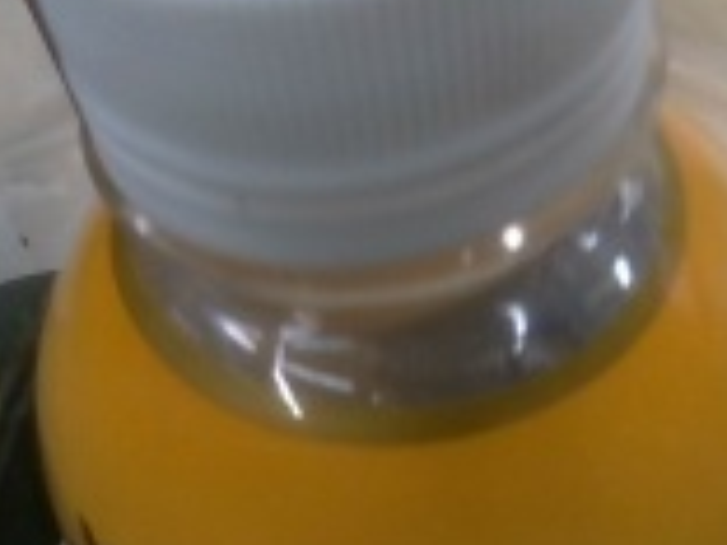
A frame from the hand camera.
Can you estimate how far the spot at (x=710, y=30) is from the spot at (x=244, y=286)? Use millimeters. Answer: 230 millimeters
How far from the camera would you say the spot at (x=342, y=435) is? Use millimeters. Answer: 63 millimeters
Where along the depth axis is the spot at (x=132, y=542), counting from the camera? Use millimeters. Answer: 68 millimeters
Let me know the depth of the spot at (x=226, y=267). Use millimeters. Answer: 62 millimeters
From the camera, how far is the spot at (x=440, y=258)? Use millimeters. Answer: 60 millimeters
